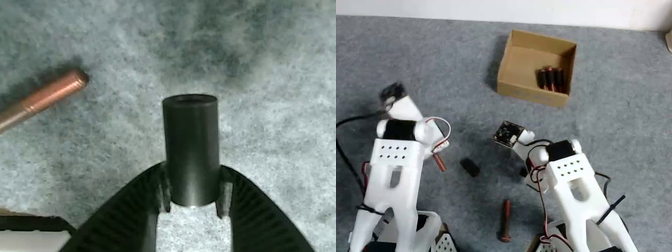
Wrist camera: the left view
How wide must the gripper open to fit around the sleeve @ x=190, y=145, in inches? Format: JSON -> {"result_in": 0.7}
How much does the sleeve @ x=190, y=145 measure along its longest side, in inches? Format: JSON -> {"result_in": 1.6}
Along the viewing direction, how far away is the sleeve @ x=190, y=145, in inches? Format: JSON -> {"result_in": 4.3}
